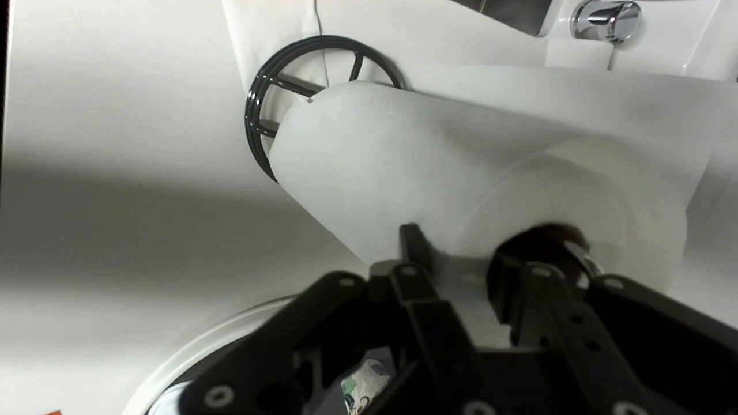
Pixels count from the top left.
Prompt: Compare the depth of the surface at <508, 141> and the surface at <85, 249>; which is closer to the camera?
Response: The surface at <508, 141>, it seems.

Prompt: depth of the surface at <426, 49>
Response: That's 18 inches.

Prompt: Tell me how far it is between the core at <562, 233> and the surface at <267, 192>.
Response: About 13 inches.

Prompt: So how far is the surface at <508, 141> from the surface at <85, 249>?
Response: roughly 16 inches

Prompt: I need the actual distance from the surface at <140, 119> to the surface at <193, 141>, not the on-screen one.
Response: ~2 inches

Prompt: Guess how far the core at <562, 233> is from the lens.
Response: I'd estimate 6 inches.

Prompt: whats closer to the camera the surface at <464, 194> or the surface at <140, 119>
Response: That would be the surface at <464, 194>.

